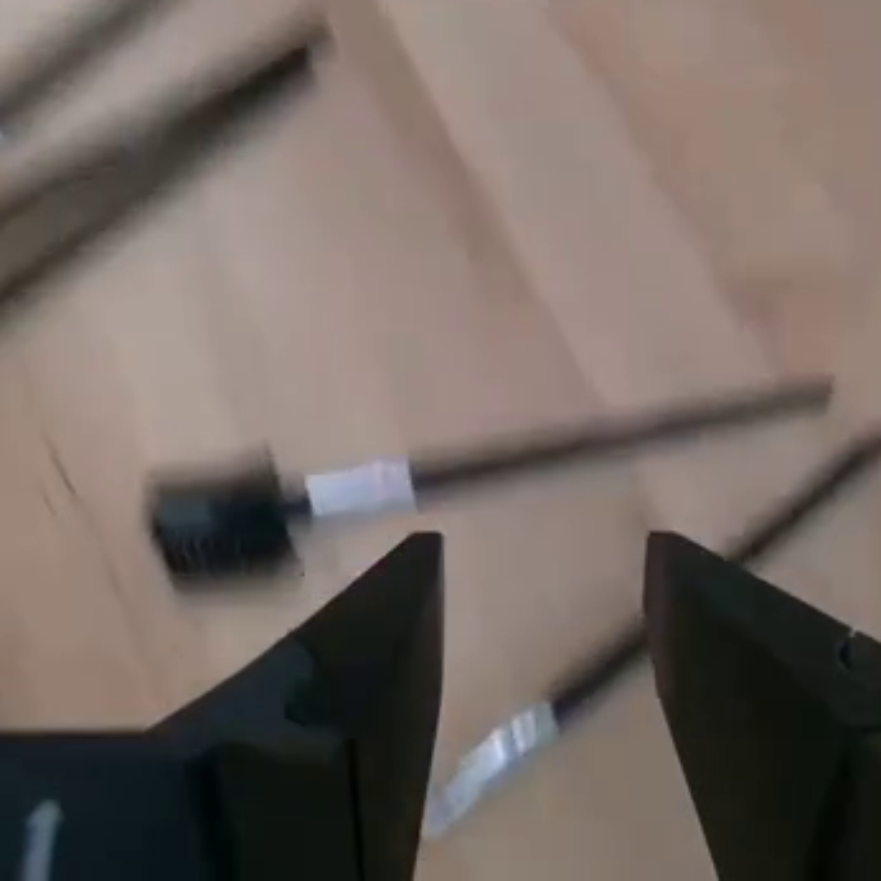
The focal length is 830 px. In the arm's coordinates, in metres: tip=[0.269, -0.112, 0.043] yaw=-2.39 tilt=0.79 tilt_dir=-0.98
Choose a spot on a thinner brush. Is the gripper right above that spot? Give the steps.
Thinner brush: pixel (605, 669)
Going straight down, the gripper lands at: (482, 647)
Gap right in the picture ≈ 0.025 m
Gap up in the picture ≈ -0.004 m
Picture right, in the arm's axes = (cos(yaw), sin(yaw)) = (cos(-2.39), sin(-2.39)) = (-0.731, -0.683)
Picture up, in the arm's axes = (-sin(yaw), cos(yaw)) = (0.683, -0.731)
Move = gap right × picture right + gap up × picture up = 0.025 × (-0.731, -0.683) + (-0.004) × (0.683, -0.731) = (-0.021, -0.014) m
Target = tip + move = (0.269, -0.112) + (-0.021, -0.014) = (0.248, -0.126) m
Distance to move = √((-0.021)² + (-0.014)²) = 0.025 m
Lined up (within 0.02 m)? 0.025 ≥ 0.02, so no
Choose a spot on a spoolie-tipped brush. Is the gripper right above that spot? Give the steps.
Spoolie-tipped brush: pixel (417, 486)
Going straight down, the gripper lands at: (482, 647)
Gap right in the picture ≈ -0.014 m
Gap up in the picture ≈ 0.031 m
Picture right, in the arm's axes = (cos(yaw), sin(yaw)) = (cos(-2.39), sin(-2.39)) = (-0.731, -0.683)
Picture up, in the arm's axes = (-sin(yaw), cos(yaw)) = (0.683, -0.731)
Move = gap right × picture right + gap up × picture up = -0.014 × (-0.731, -0.683) + 0.031 × (0.683, -0.731) = (0.031, -0.013) m
Target = tip + move = (0.269, -0.112) + (0.031, -0.013) = (0.300, -0.125) m
Distance to move = √(0.031² + (-0.013)²) = 0.034 m
Lined up (within 0.02 m)? 0.034 ≥ 0.02, so no
